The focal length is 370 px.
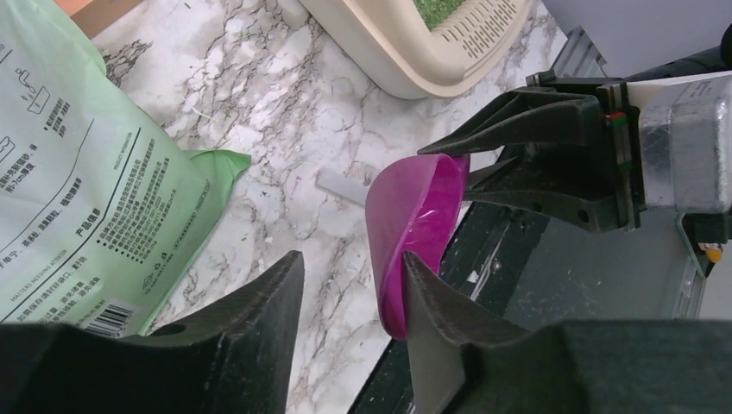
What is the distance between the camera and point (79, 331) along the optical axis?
0.122 ft

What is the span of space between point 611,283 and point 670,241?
0.240 meters

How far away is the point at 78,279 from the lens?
21.2 cm

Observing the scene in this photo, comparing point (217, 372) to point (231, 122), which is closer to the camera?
point (217, 372)

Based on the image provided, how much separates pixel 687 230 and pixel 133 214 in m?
0.989

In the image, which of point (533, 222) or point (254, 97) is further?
point (533, 222)

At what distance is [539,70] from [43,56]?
0.638m

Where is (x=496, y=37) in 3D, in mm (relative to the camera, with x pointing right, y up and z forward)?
(149, 204, 434)

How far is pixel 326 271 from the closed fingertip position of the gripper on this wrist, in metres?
0.252

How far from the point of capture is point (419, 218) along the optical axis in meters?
0.207

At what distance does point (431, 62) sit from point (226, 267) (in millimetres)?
282

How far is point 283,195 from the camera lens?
382 mm

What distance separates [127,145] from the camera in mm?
241

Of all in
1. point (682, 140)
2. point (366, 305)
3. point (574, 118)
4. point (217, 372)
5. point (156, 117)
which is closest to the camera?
point (217, 372)

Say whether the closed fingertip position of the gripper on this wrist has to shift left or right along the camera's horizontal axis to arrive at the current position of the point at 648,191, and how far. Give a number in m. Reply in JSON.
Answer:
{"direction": "right", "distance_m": 0.116}

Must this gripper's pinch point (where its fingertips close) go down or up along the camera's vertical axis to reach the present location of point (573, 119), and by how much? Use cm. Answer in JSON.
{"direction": "up", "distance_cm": 6.3}

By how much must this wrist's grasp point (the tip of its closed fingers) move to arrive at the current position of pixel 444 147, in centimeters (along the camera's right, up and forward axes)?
(5.9, 6.3, 10.6)

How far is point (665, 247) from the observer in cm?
74.0

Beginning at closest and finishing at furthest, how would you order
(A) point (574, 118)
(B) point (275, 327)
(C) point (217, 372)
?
(C) point (217, 372) < (B) point (275, 327) < (A) point (574, 118)

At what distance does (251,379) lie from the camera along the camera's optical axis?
8.0 centimetres

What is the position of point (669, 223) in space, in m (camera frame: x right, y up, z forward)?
(0.619, -0.026, 0.763)

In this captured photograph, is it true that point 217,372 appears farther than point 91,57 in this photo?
No

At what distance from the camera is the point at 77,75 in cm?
23.5

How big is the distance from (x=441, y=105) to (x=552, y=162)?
0.944 ft

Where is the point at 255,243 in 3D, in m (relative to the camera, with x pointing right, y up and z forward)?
(-0.110, -0.031, 0.362)

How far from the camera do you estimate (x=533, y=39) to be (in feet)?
2.043

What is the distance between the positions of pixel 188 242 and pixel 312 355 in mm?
172
